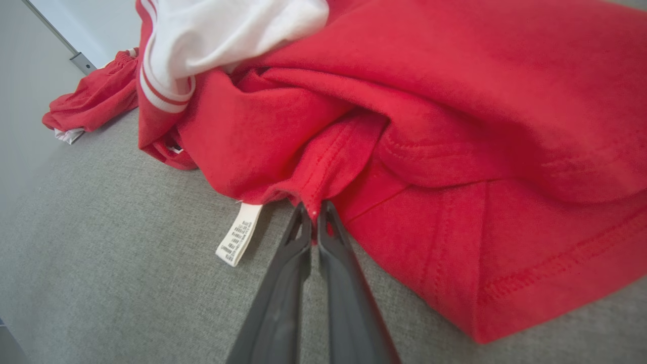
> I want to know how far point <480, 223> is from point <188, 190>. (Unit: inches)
7.1 in
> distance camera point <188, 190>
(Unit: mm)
180 mm
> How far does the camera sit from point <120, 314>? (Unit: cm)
14.5 cm
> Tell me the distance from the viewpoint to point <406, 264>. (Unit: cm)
10.7 cm
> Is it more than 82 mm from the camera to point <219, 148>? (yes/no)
yes
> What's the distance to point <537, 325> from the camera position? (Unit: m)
0.088 m
